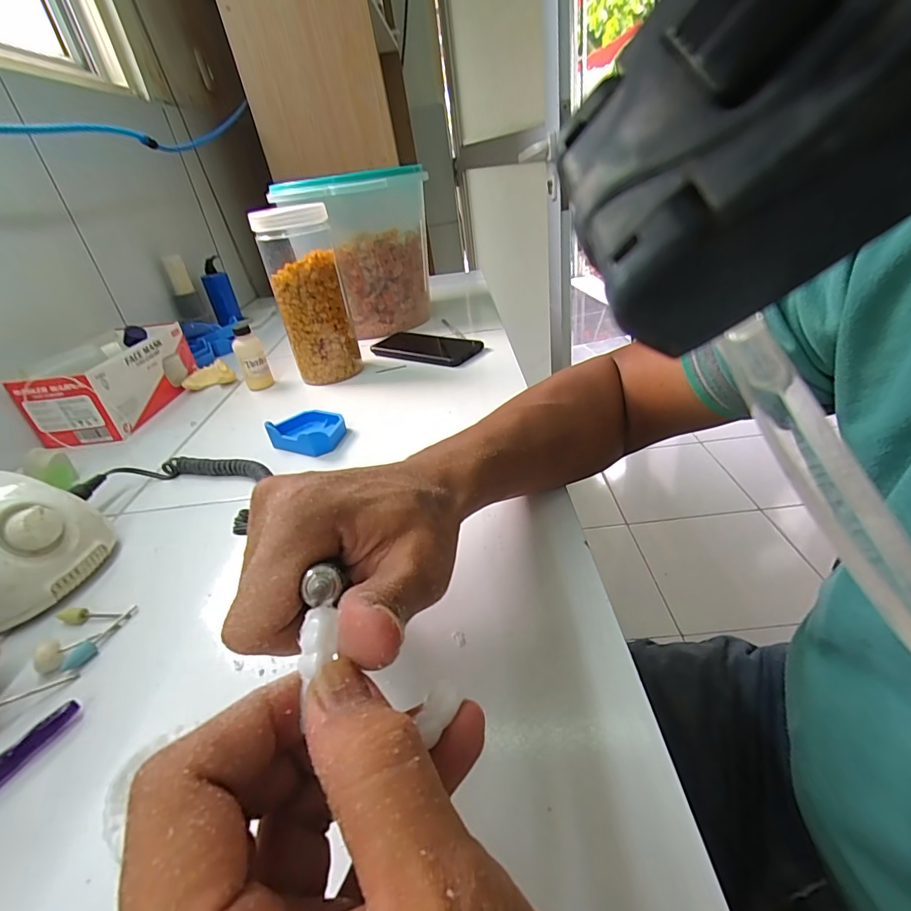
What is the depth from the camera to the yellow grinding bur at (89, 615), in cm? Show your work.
Edge pixels: (56, 613), (124, 613)
Real size parallel to the image plane ≈ 4.7 cm
Size in the image = 124 − 56 = 68 px
Focal length ≈ 460 px
Depth = focal length × real size ÷ size in the image = 460 × 4.7 ÷ 68 = 31.8 cm
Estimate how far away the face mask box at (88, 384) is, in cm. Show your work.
Edge pixels: (28, 424), (190, 349)
Real size parallel to the image plane ≈ 24.0 cm
Size in the image = √((190 − 28)² + (424 − 349)²) = 179 px
Depth = focal length × real size ÷ size in the image = 460 × 24.0 ÷ 179 = 61.7 cm
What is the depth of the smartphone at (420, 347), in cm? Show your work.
Edge pixels: (377, 342), (477, 355)
Real size parallel to the image plane ≈ 15.1 cm
Size in the image = √((477 − 377)² + (355 − 342)²) = 101 px
Depth = focal length × real size ÷ size in the image = 460 × 15.1 ÷ 101 = 68.8 cm
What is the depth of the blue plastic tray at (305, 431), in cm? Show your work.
Edge pixels: (271, 444), (345, 424)
Real size parallel to the image plane ≈ 8.2 cm
Size in the image = √((345 − 271)² + (444 − 424)²) = 77 px
Depth = focal length × real size ÷ size in the image = 460 × 8.2 ÷ 77 = 49.0 cm
